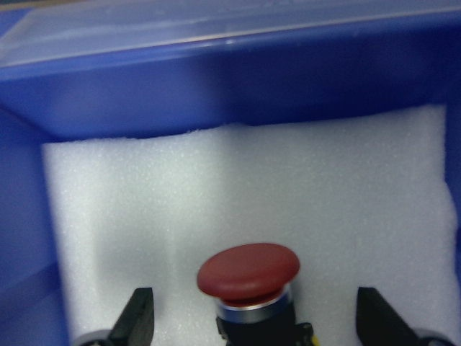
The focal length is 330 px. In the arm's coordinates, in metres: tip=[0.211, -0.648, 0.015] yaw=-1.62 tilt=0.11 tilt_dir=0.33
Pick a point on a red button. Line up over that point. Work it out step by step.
Red button: at (249, 268)
Where the gripper would land: (258, 294)
Offset right in the image ≈ -0.003 m
Offset up in the image ≈ 0.026 m
Image right, in the arm's axes = (cos(yaw), sin(yaw)) = (cos(-1.62), sin(-1.62)) = (-0.049, -0.999)
Image up, in the arm's axes = (-sin(yaw), cos(yaw)) = (0.999, -0.049)
Move = offset right * image right + offset up * image up = -0.003 * (-0.049, -0.999) + 0.026 * (0.999, -0.049) = (0.026, 0.002) m
New position = tip + move = (0.211, -0.648) + (0.026, 0.002) = (0.237, -0.646) m
Length of the move = sqrt(0.026^2 + 0.002^2) = 0.026 m
Lined up to begin with (within 0.02 m)? 0.026 >= 0.02, so no
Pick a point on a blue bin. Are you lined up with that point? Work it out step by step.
Blue bin: at (215, 78)
Where the gripper would land: (258, 294)
Offset right in the image ≈ -0.015 m
Offset up in the image ≈ 0.091 m
Image right, in the arm's axes = (cos(yaw), sin(yaw)) = (cos(-1.62), sin(-1.62)) = (-0.049, -0.999)
Image up, in the arm's axes = (-sin(yaw), cos(yaw)) = (0.999, -0.049)
Move = offset right * image right + offset up * image up = -0.015 * (-0.049, -0.999) + 0.091 * (0.999, -0.049) = (0.092, 0.011) m
New position = tip + move = (0.211, -0.648) + (0.092, 0.011) = (0.303, -0.637) m
Length of the move = sqrt(0.092^2 + 0.011^2) = 0.093 m
Lined up (within 0.02 m)? 0.093 >= 0.02, so no
